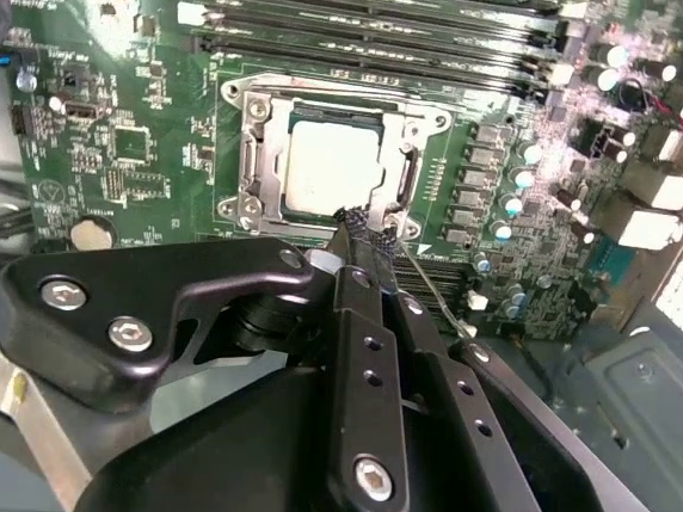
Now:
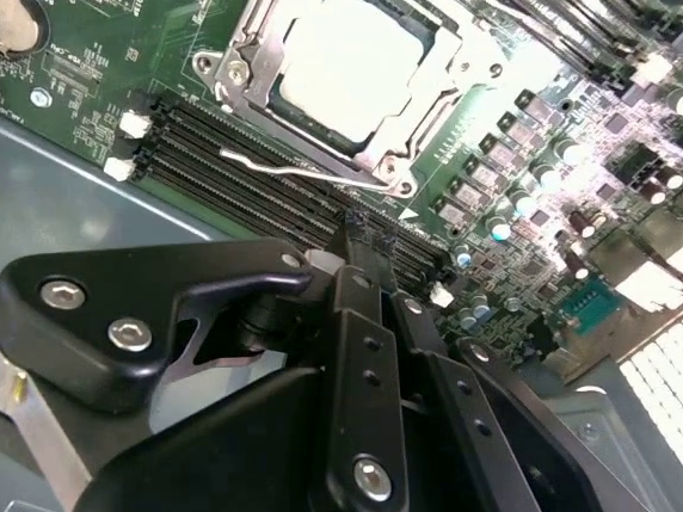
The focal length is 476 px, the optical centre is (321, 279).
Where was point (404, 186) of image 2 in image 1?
[410, 229]
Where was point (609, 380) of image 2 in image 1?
[650, 318]
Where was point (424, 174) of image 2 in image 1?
[422, 215]
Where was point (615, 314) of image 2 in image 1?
[636, 258]
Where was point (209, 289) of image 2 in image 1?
on the gripper
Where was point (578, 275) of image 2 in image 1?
[585, 240]
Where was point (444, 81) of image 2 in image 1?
[405, 146]
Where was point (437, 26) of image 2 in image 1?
[381, 114]
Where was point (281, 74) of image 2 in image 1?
[283, 194]
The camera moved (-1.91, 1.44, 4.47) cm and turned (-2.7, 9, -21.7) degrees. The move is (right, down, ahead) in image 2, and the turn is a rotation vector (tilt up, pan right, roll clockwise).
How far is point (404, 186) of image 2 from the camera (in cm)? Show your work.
Match in image 1: (410, 229)
Lens distortion: small
Corrected for the turn = (410, 229) rotated by (2.7, -9, 21.7) degrees = (352, 230)
Disparity in x = 352 - 404 = -52 px
Pixels from centre = 352 - 321 = 31 px
Depth = (focal length * move right - pixels from centre * move ahead) / disparity = (476 * (-1.91) - 31 * 4.47) / (-52) = (-909.16 - 138.57) / (-52) = -1047.73 / (-52) = 20.1 cm
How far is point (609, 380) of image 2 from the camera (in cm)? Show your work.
Match in image 1: (650, 318)
Lens distortion: small
Corrected for the turn = (650, 318) rotated by (2.7, -9, 21.7) degrees = (520, 388)
Disparity in x = 520 - 609 = -89 px
Pixels from centre = 520 - 321 = 199 px
Depth = (focal length * move right - pixels from centre * move ahead) / disparity = (476 * (-1.91) - 199 * 4.47) / (-89) = (-909.16 - 889.53) / (-89) = -1798.69 / (-89) = 20.2 cm
